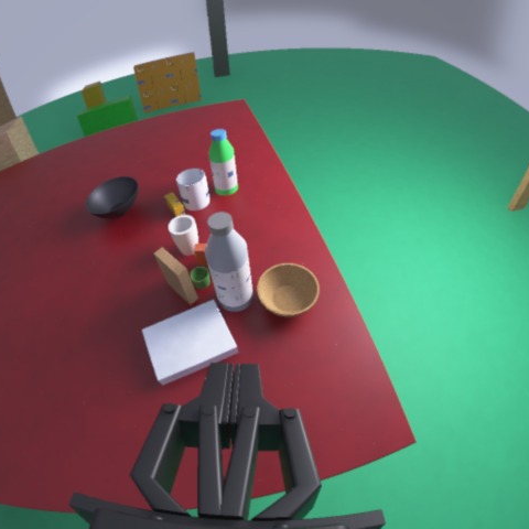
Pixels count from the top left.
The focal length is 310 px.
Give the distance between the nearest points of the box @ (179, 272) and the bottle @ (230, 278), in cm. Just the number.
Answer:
3.5
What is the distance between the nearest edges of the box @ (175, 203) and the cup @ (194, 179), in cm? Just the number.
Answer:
0.8
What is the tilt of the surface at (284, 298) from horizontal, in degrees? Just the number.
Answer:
0
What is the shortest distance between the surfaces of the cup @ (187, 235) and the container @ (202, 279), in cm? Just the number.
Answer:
5.0
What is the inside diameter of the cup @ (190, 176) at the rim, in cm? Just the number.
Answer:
5.8
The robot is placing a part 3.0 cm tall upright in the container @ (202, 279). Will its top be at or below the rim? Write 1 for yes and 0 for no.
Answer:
0
